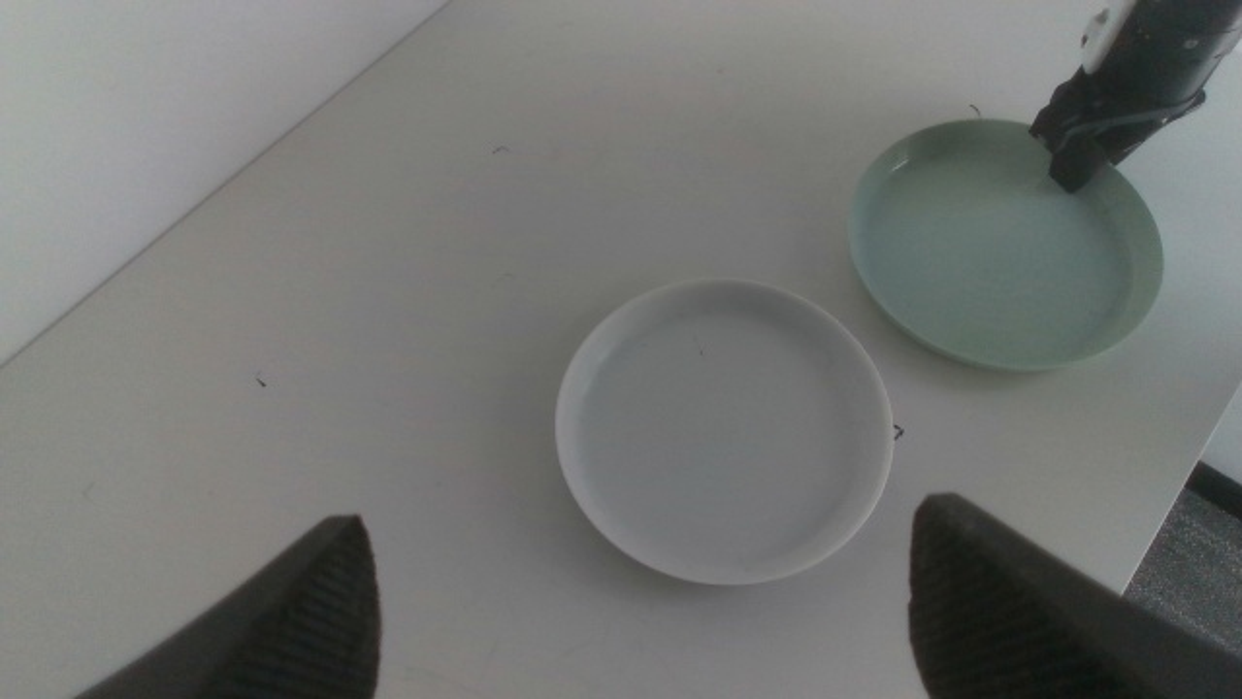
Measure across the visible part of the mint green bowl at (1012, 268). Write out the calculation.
Actual size ≈ 18.8 cm
Opposite edges: (860, 180), (1143, 316)
Size in pixels = √((1143 - 860)² + (316 - 180)²) = 314 px
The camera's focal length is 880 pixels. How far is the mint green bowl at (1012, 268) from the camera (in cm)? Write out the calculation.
Distance from the camera = focal length · actual size / size in pixels = 880 · 18.8 / 314 = 52.7 cm
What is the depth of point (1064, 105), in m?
0.537
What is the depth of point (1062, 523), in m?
0.473
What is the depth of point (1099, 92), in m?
0.509
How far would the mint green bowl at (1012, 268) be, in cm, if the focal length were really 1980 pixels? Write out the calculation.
Distance from the camera = focal length · actual size / size in pixels = 1980 · 18.8 / 314 = 118.5 cm
